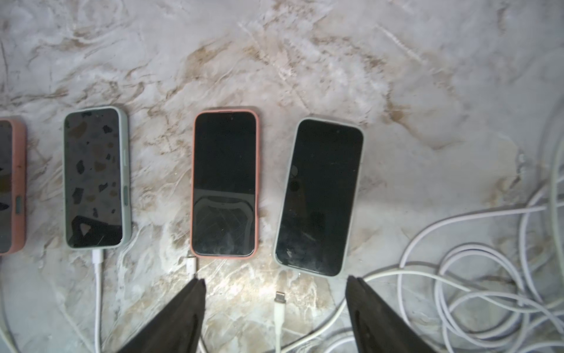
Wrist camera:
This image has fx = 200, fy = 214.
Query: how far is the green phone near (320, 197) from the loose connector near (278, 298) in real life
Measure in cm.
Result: 10.8
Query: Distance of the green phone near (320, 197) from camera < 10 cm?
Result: Nope
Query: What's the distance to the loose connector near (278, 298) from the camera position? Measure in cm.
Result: 20.7
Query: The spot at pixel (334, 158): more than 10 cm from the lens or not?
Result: Yep
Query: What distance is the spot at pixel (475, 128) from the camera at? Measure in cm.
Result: 20.9
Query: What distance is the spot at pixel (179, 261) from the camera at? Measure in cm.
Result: 22.1
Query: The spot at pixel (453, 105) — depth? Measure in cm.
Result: 21.2
